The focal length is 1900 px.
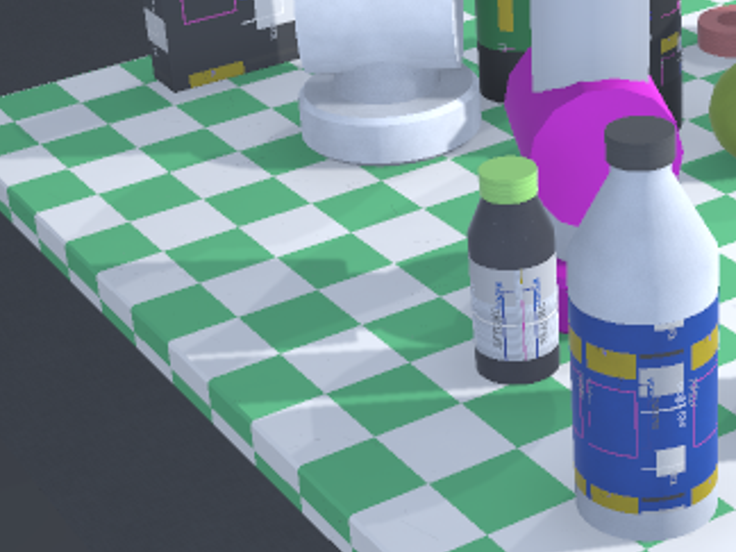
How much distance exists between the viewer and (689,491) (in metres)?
0.87

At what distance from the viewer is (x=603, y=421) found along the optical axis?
33.56 inches

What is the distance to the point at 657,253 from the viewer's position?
2.660ft

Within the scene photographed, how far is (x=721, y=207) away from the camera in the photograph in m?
1.17

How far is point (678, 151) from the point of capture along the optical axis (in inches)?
39.31

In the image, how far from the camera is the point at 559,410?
0.98 m

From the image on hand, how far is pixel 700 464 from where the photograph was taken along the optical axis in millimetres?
864
